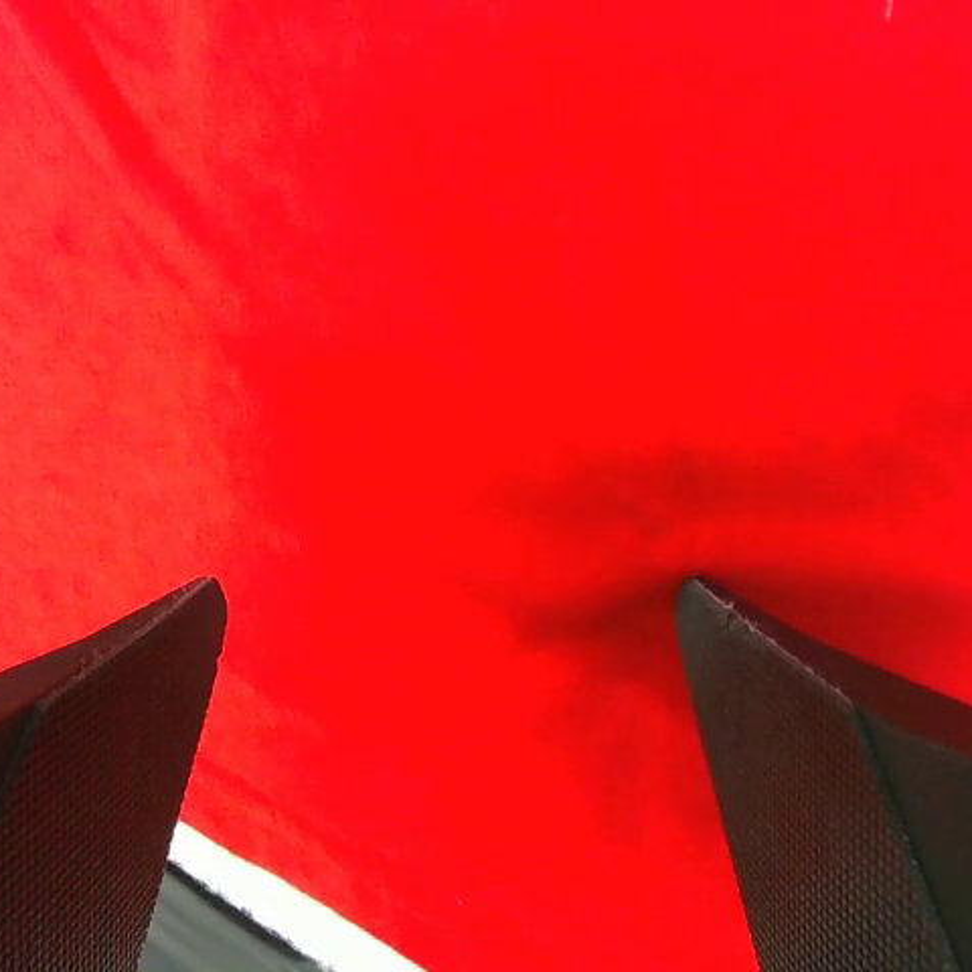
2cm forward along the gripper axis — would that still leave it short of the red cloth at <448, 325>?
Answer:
Yes.
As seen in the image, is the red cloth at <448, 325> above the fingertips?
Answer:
Yes.
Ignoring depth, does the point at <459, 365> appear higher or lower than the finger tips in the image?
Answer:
Higher.
